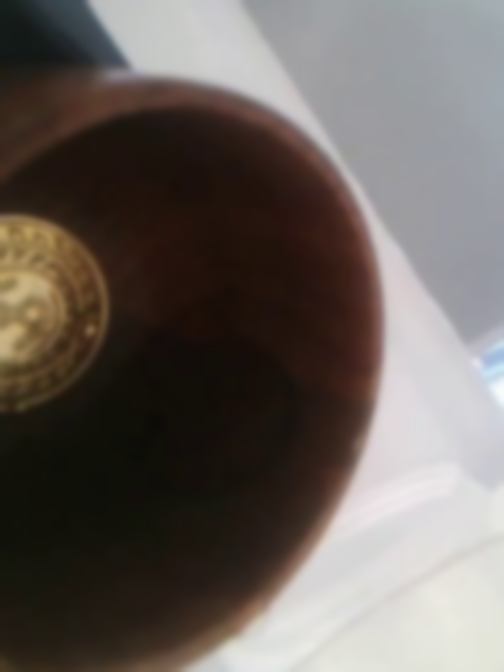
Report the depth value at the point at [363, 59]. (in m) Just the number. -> 1.28
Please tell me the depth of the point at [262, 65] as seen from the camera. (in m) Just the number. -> 0.85
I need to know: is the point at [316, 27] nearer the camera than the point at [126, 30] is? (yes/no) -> no
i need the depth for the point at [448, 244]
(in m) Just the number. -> 1.35
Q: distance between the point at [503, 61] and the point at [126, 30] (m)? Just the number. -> 0.97
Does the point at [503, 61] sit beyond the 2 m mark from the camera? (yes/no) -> no
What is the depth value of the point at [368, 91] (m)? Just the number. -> 1.29
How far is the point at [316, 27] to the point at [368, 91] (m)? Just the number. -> 0.17
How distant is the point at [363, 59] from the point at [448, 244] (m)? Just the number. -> 0.45
